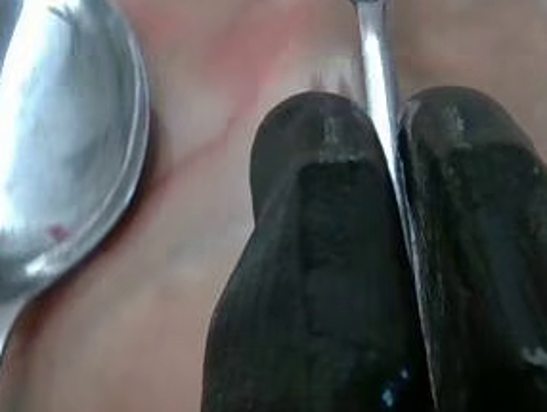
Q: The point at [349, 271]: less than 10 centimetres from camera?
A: yep
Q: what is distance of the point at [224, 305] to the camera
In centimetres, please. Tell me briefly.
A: 8 centimetres.
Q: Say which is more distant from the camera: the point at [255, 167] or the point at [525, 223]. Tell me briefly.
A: My answer is the point at [255, 167].
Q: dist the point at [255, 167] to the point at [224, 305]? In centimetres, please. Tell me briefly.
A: Roughly 3 centimetres in a straight line.
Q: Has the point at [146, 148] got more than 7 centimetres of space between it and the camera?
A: yep
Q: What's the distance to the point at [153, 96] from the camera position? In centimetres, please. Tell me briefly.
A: Maybe 14 centimetres.
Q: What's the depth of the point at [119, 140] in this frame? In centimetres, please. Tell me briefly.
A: Around 13 centimetres.
